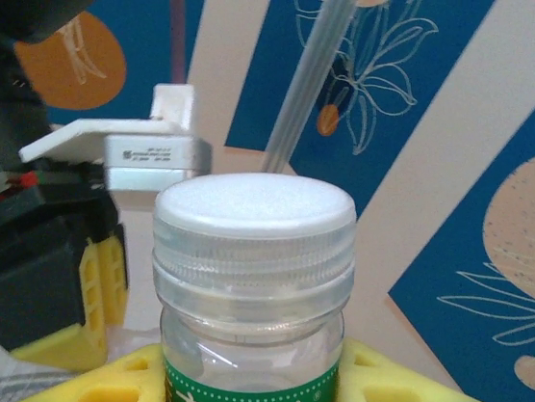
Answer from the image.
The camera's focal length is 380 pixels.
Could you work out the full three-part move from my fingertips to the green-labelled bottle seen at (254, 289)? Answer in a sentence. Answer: The move is 0.0 centimeters right, 3.7 centimeters up and 1.9 centimeters back.
